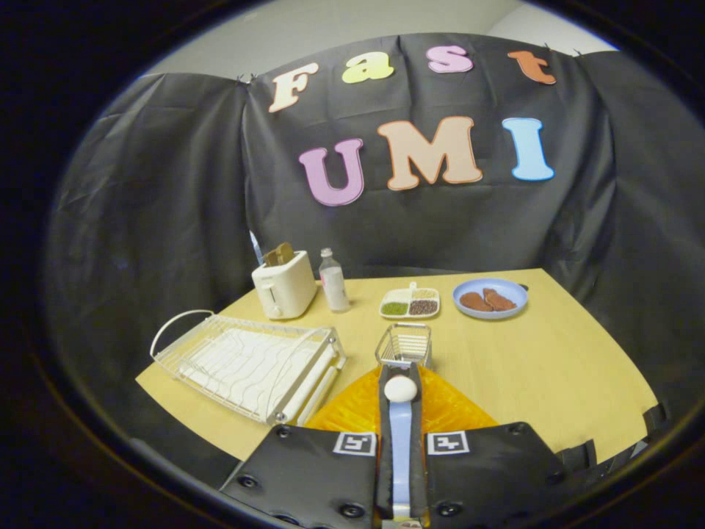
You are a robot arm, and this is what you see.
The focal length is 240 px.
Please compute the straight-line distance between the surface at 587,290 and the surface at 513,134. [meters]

Approximately 0.788 m.

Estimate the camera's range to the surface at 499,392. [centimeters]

About 27.2 cm.

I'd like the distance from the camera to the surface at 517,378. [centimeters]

It's about 28.4 cm away.

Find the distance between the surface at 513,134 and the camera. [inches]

Around 24.0 in.

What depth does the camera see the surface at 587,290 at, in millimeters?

It's 620 mm away.

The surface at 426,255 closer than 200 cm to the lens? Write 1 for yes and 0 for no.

1

